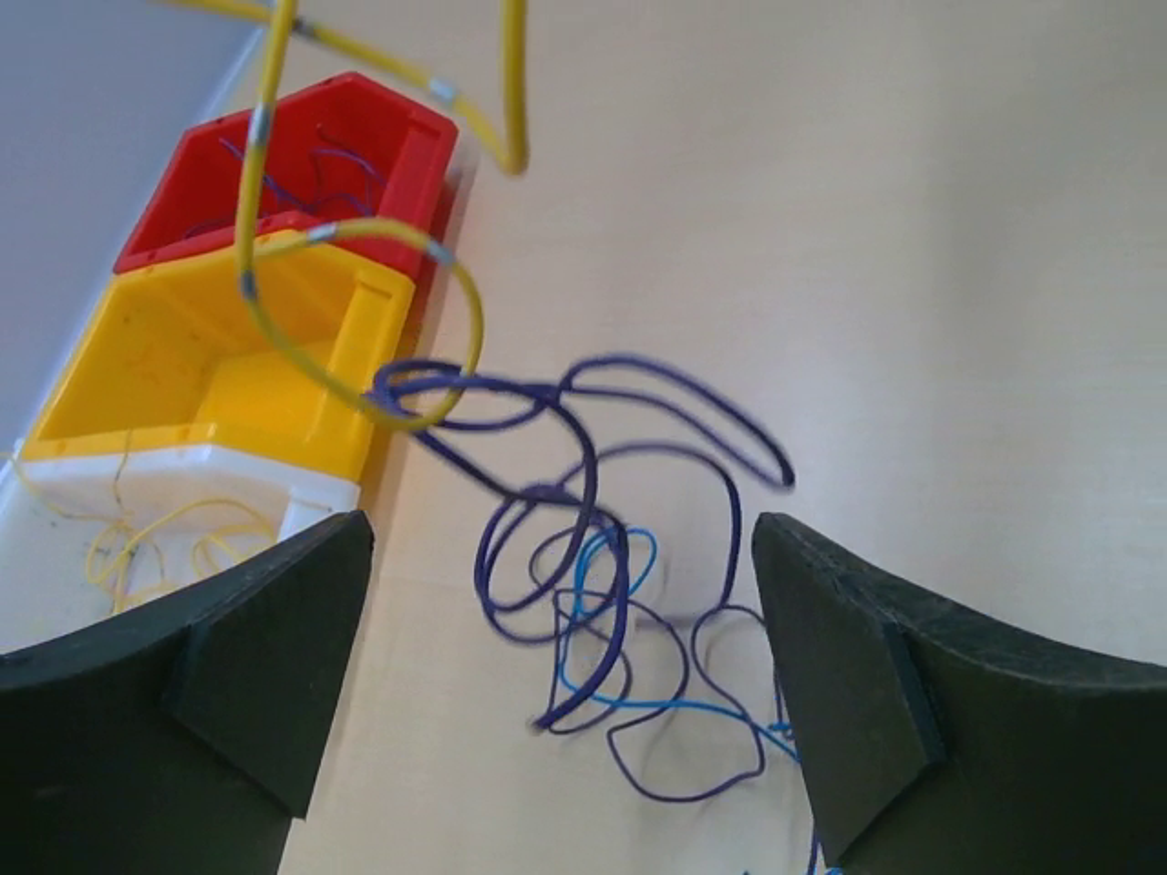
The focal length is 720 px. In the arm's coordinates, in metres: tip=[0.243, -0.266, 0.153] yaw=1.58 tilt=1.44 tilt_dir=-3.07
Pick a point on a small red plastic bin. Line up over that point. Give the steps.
Small red plastic bin: at (358, 150)
Where the gripper would land: (726, 669)
Error right in the image: about -0.195 m
Error up in the image: about 0.339 m
Image right, in the arm's axes = (cos(yaw), sin(yaw)) = (cos(1.58), sin(1.58)) = (-0.009, 1.000)
Image up, in the arm's axes = (-sin(yaw), cos(yaw)) = (-1.000, -0.009)
Move = error right * image right + error up * image up = -0.195 * (-0.009, 1.000) + 0.339 * (-1.000, -0.009) = (-0.337, -0.198) m
Goal = tip + move = (0.243, -0.266) + (-0.337, -0.198) = (-0.094, -0.464) m
Length of the move = sqrt((-0.337)^2 + (-0.198)^2) = 0.391 m
Already lined up (within 0.02 m)? 0.391 >= 0.02, so no
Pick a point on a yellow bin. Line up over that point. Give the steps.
Yellow bin: at (172, 369)
Where the gripper would land: (726, 669)
Error right in the image: about -0.311 m
Error up in the image: about 0.201 m
Image right, in the arm's axes = (cos(yaw), sin(yaw)) = (cos(1.58), sin(1.58)) = (-0.009, 1.000)
Image up, in the arm's axes = (-sin(yaw), cos(yaw)) = (-1.000, -0.009)
Move = error right * image right + error up * image up = -0.311 * (-0.009, 1.000) + 0.201 * (-1.000, -0.009) = (-0.198, -0.313) m
Goal = tip + move = (0.243, -0.266) + (-0.198, -0.313) = (0.045, -0.579) m
Length of the move = sqrt((-0.198)^2 + (-0.313)^2) = 0.370 m
Already lined up (within 0.02 m)? 0.370 >= 0.02, so no
